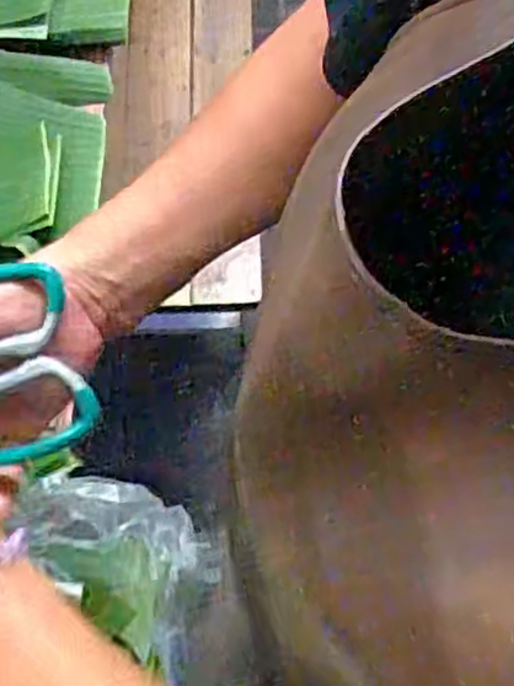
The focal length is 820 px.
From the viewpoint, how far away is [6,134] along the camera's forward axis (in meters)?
0.727

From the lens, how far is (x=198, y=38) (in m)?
1.154

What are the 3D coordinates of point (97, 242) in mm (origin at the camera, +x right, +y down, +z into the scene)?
(-86, -54, 437)

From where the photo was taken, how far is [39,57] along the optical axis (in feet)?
2.417

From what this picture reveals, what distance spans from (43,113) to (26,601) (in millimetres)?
525

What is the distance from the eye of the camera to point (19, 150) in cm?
72.2

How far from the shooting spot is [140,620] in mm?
499

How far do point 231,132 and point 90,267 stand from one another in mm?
106

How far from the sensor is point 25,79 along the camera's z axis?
2.412 feet

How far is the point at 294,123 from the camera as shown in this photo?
1.438ft

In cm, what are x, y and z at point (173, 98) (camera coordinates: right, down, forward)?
(-11.7, -34.3, 112.4)

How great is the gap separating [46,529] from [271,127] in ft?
0.930

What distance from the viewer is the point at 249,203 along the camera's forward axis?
449 mm

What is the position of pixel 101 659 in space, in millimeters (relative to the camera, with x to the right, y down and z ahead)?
(-60, 121, 329)

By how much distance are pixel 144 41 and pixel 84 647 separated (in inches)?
37.93

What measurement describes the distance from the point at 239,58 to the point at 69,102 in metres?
0.509

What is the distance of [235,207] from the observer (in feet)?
1.468

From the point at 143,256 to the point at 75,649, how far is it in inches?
7.92
